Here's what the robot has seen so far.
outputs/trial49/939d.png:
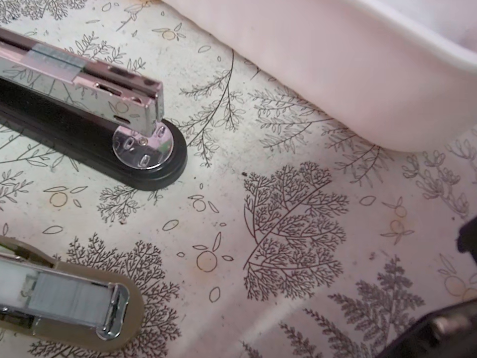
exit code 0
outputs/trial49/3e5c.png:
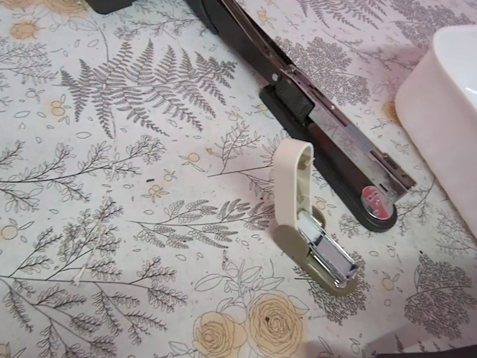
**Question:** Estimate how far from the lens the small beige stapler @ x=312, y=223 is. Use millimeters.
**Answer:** Roughly 240 mm

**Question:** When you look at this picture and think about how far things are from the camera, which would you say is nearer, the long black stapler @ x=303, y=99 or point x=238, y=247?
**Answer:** Point x=238, y=247

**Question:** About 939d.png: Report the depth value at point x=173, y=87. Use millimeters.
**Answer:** Roughly 188 mm

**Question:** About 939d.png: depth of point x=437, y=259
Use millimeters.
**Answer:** Roughly 169 mm

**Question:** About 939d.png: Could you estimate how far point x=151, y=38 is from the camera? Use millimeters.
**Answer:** Roughly 204 mm

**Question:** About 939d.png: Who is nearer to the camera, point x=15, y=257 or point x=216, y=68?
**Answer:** Point x=15, y=257

